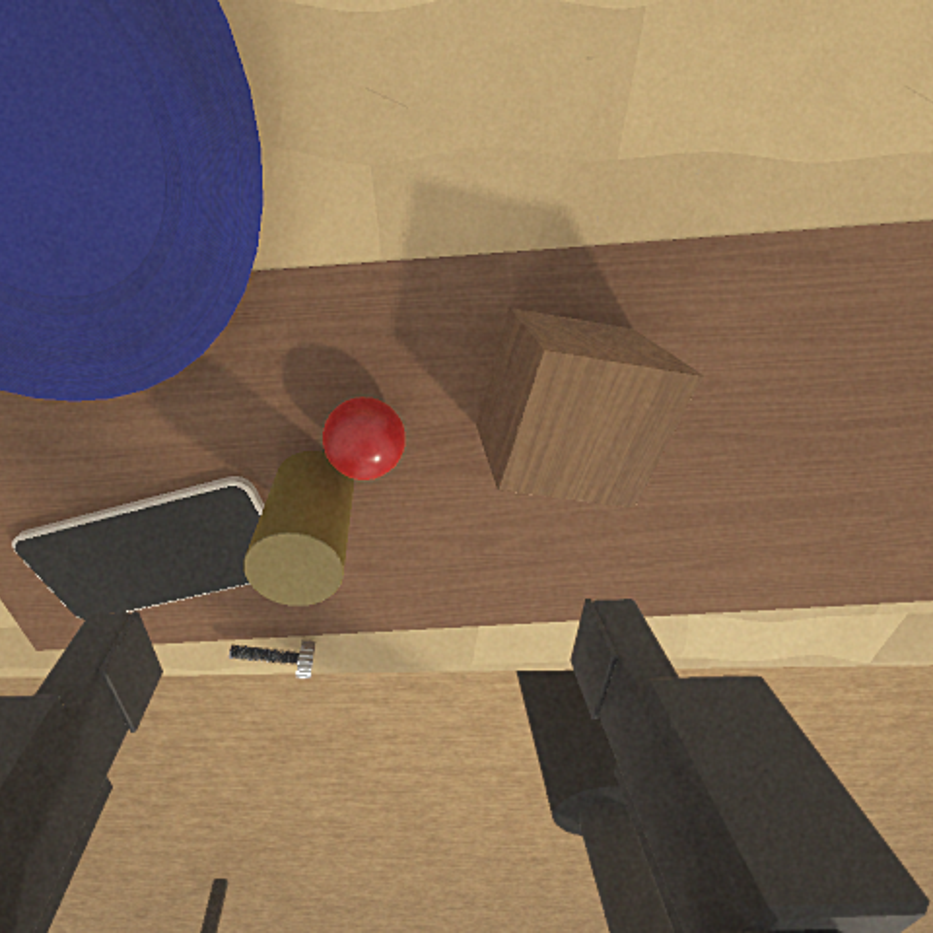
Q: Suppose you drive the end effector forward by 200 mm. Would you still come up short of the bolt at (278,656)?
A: no
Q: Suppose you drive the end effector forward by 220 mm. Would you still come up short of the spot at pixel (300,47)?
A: no
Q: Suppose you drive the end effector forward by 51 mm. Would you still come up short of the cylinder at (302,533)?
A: yes
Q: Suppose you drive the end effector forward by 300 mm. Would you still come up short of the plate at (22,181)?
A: no
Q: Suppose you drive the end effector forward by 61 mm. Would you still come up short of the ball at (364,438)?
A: yes
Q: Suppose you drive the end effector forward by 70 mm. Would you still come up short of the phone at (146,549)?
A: yes
